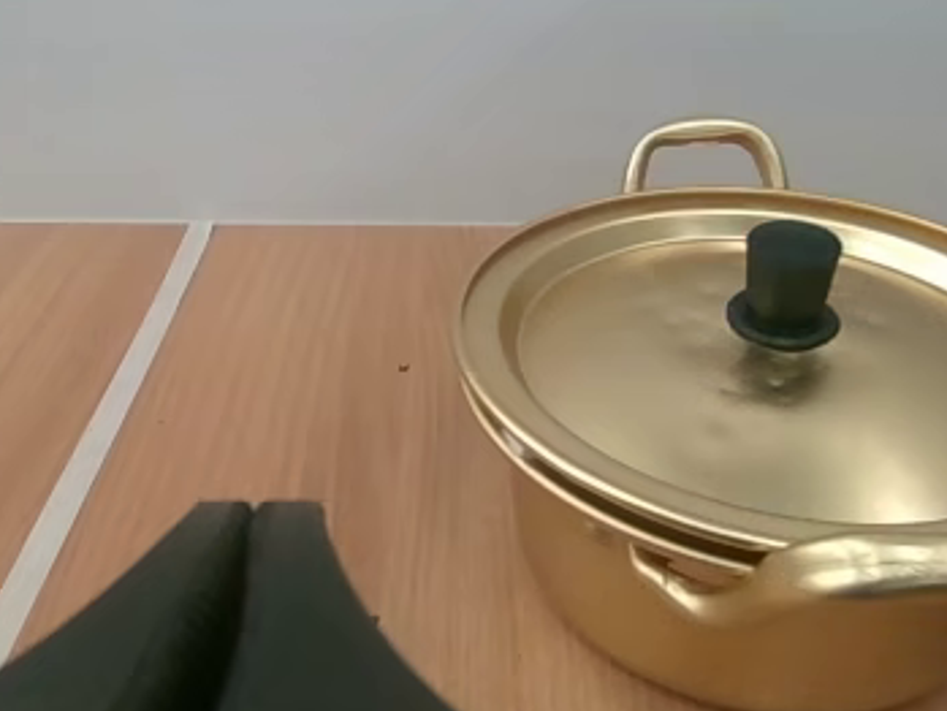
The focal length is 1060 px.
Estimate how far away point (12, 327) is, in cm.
43.8
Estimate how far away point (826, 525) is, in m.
0.212
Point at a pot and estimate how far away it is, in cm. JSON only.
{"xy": [818, 440], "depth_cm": 24.0}
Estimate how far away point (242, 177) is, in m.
0.500
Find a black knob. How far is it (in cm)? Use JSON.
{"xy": [780, 313], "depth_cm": 26.6}
